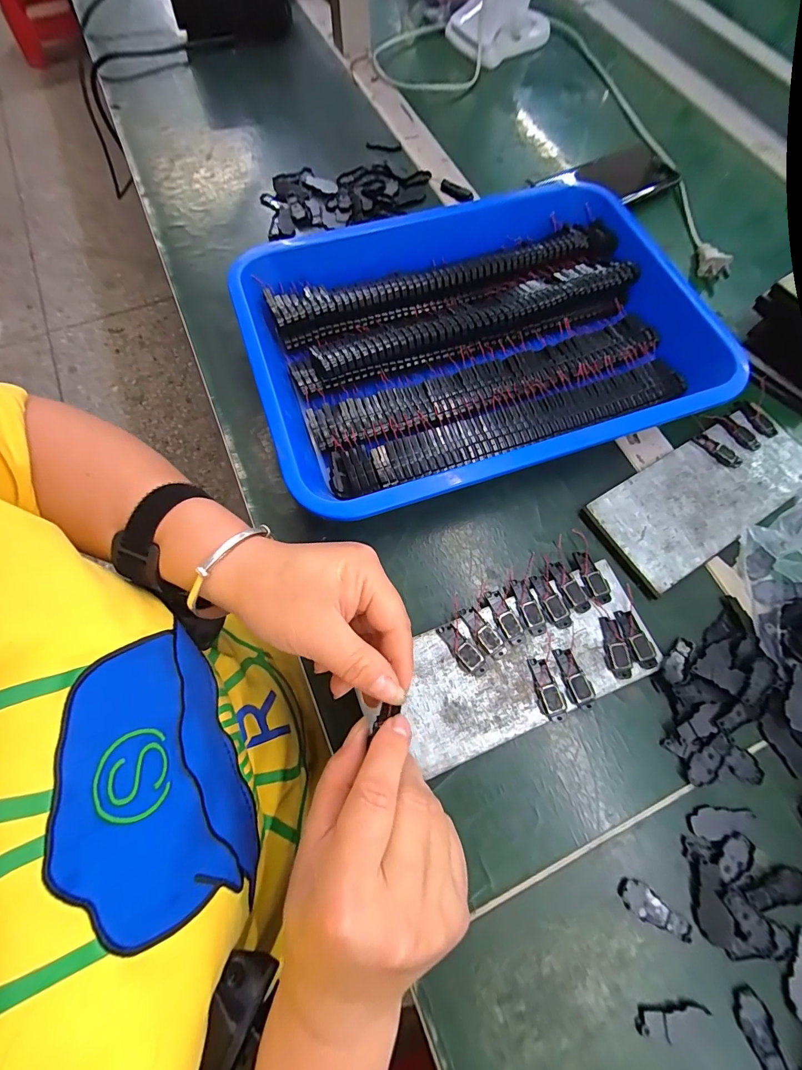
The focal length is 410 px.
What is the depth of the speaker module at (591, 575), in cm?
28.7
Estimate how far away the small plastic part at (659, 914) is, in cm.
22.8
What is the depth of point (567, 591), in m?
0.281
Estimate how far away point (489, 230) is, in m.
0.318
